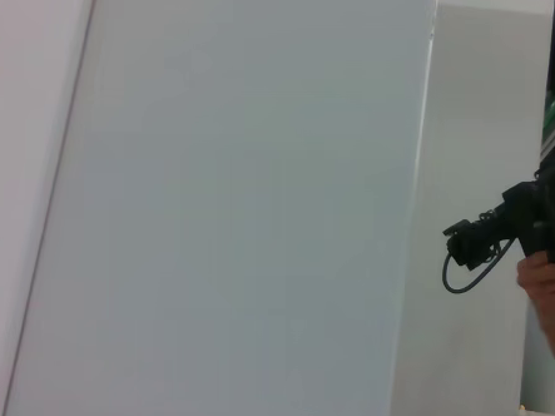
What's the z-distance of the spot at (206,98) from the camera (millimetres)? 855 millimetres
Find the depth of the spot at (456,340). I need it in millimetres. 1806 millimetres
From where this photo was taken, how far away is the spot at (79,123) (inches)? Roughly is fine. 33 inches
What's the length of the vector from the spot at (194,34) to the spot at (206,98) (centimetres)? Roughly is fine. 8 centimetres
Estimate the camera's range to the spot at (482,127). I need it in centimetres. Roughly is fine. 189 centimetres
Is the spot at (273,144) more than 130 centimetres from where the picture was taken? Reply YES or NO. NO
